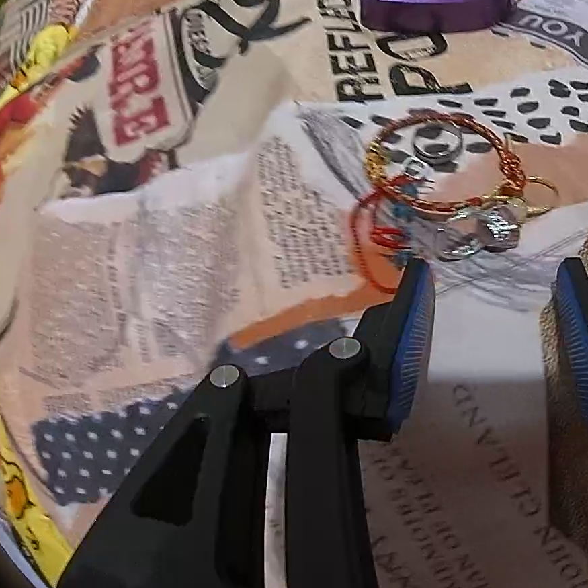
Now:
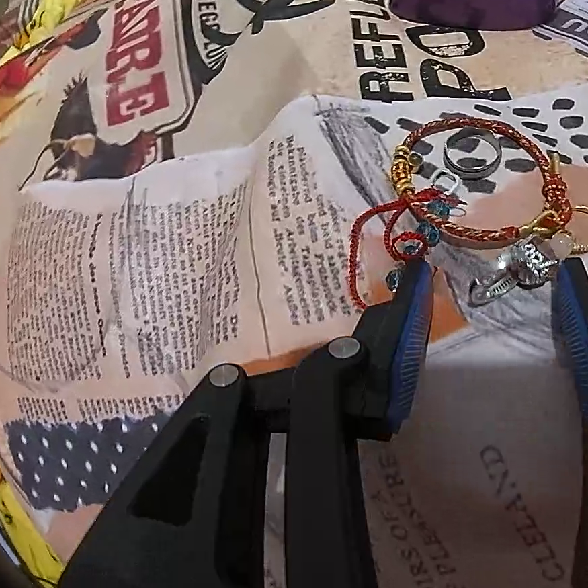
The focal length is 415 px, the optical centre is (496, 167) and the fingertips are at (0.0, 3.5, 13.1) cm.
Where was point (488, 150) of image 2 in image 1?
[450, 137]
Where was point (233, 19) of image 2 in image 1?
[221, 44]
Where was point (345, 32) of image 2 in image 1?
[322, 46]
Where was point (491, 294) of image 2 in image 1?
[458, 254]
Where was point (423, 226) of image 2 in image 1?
[398, 206]
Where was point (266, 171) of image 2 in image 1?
[257, 166]
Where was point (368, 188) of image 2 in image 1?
[346, 175]
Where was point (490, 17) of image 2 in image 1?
[450, 21]
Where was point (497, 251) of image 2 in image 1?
[462, 218]
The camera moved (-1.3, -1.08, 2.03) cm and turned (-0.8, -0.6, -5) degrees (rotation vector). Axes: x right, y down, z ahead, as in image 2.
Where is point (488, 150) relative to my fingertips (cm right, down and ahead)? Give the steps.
Match in image 1: (450, 137)
Lens distortion: small
Without the rotation = (450, 137) rotated by (0.8, 0.6, 5) degrees = (457, 128)
Shift in x = 457 - 488 = -31 px
Pixels from centre = 457 - 496 = -39 px
Depth = (focal length * move right - pixels from centre * move ahead) / shift = (415 * (-1.3) - (-39) * 2.03) / (-31) = (-539.5 - (-79.17)) / (-31) = -460.33 / (-31) = 14.8 cm
Right of the camera = (x - centre x) * depth / focal length = (488 - 496) * 14.8 / 415 = -0.3 cm
Down from the camera = (y - centre y) * depth / focal length = (150 - 167) * 14.8 / 415 = -0.6 cm
Offset = (right, down, depth) - fingertips = (-0.3, -0.6, 14.8) - (0.0, 3.5, 13.1) = (-0.3, -4.1, 1.7) cm
Would closing now pinch that exact spot? no
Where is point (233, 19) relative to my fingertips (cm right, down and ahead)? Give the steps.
Match in image 1: (221, 44)
Lens distortion: too large to triangulate
Estimated depth ~ 20.1 cm
Right of the camera ~ -15.8 cm
Down from the camera ~ -8.9 cm
Offset = (right, down, depth) - fingertips = (-15.8, -8.9, 20.1) - (0.0, 3.5, 13.1) = (-15.8, -12.4, 7.0) cm
Would closing now pinch that exact spot? no
